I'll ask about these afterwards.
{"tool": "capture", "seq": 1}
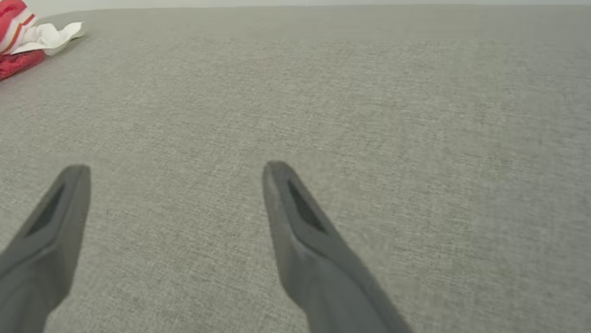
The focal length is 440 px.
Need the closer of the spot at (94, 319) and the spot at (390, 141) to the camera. the spot at (94, 319)
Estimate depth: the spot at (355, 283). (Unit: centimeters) 7.9 centimetres
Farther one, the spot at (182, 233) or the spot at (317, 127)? the spot at (317, 127)
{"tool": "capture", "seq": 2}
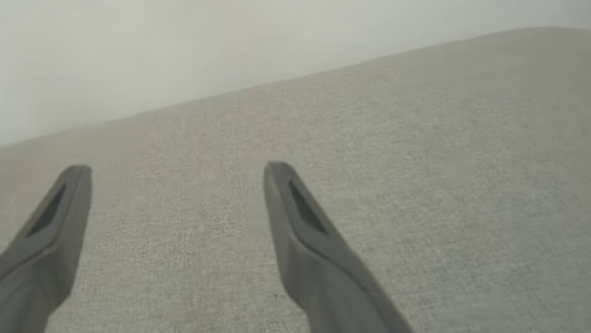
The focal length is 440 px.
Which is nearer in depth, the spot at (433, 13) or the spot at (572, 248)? the spot at (572, 248)
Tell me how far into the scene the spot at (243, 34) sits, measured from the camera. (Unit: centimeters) 58.1 centimetres
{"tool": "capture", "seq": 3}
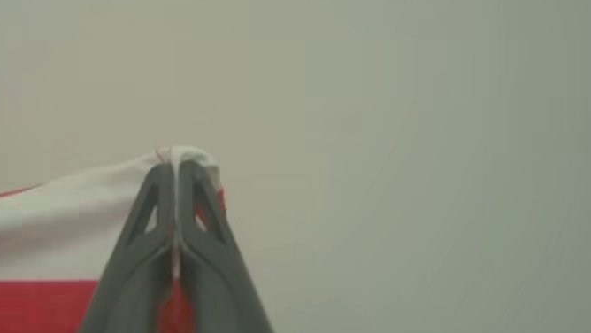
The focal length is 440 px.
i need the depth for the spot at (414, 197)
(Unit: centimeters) 34.9 centimetres
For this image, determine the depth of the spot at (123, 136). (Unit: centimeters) 31.9 centimetres
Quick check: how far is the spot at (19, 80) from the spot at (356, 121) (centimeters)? 27.2 centimetres
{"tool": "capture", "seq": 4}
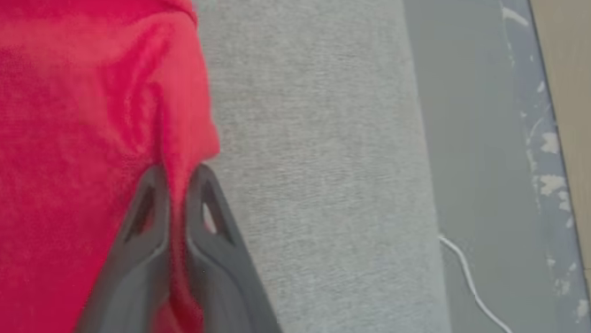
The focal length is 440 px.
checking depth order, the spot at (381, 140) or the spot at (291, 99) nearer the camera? the spot at (291, 99)
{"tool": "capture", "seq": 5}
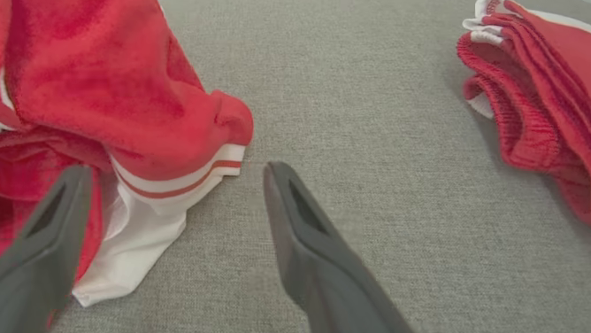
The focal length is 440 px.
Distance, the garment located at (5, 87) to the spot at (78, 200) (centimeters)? 5.8 centimetres
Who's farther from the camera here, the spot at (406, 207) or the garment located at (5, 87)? the spot at (406, 207)
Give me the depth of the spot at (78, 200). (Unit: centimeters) 8.9 centimetres
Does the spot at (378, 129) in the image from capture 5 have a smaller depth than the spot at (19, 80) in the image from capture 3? yep
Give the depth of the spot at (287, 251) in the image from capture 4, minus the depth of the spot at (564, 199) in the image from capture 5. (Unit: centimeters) -5.8 centimetres
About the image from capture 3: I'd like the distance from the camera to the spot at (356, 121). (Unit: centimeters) 34.6 centimetres
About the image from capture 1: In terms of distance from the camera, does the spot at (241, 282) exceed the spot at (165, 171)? nope
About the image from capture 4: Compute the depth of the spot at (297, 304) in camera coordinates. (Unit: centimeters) 18.8 centimetres
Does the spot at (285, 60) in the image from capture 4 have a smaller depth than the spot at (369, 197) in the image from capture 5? yep
